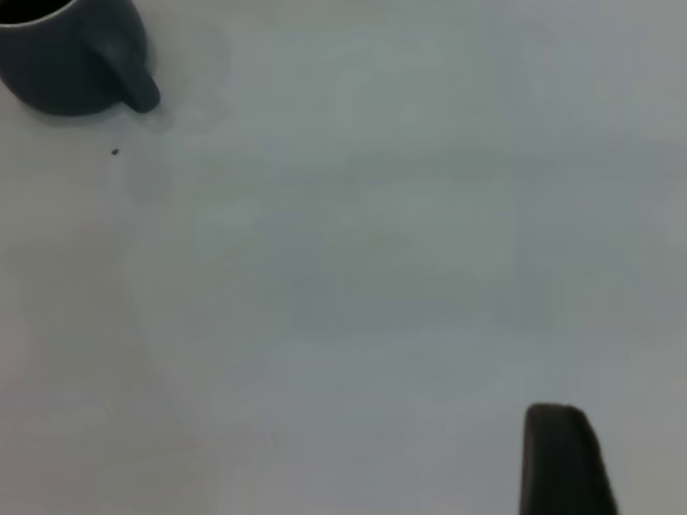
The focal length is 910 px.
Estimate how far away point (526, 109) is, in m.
0.582
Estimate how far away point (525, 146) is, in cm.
56.8
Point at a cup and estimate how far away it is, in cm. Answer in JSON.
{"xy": [54, 21], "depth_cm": 53.3}
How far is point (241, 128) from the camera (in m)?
0.589
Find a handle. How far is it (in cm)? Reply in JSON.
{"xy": [139, 89], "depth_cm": 57.7}
